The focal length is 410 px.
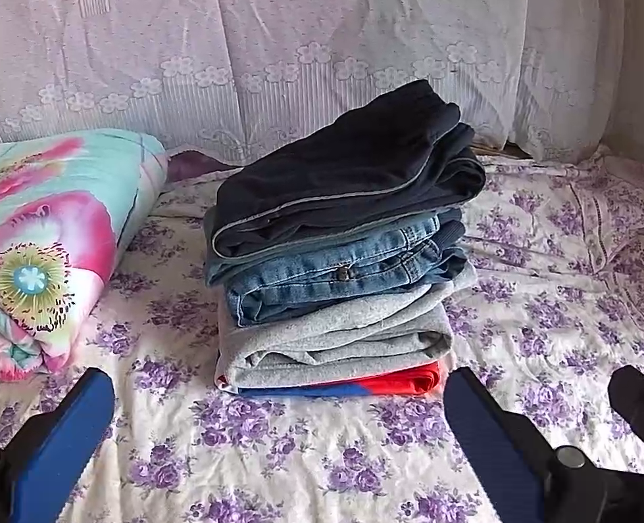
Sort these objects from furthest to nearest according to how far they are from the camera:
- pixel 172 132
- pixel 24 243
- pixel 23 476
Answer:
pixel 172 132
pixel 24 243
pixel 23 476

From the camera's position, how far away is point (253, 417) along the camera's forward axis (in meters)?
0.333

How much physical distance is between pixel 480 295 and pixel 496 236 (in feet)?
0.363

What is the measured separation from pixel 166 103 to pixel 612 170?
814mm

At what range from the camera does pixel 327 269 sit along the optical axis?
0.328m

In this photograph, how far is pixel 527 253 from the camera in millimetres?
570

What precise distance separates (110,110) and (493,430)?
683mm

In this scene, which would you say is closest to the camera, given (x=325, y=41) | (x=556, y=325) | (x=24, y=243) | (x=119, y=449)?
(x=119, y=449)

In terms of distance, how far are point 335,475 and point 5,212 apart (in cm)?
44.6

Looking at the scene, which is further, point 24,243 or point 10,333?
point 24,243

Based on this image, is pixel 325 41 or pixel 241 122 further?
pixel 241 122

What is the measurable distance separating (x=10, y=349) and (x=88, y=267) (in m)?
0.122

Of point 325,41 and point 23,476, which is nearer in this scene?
point 23,476

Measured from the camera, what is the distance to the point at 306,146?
1.469 ft

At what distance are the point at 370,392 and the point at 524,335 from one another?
222 mm

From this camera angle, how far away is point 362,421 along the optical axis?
33.9cm

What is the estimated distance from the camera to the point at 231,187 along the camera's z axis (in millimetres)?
398

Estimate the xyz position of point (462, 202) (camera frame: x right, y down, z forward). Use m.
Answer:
(0.121, -0.050, 0.330)

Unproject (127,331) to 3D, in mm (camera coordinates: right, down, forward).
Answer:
(-208, 76, 395)

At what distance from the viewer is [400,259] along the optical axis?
1.105 feet

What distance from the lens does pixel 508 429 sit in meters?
0.079

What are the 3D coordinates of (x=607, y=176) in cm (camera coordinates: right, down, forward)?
(54.0, -15.6, 60.9)

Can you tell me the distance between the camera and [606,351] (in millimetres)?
427
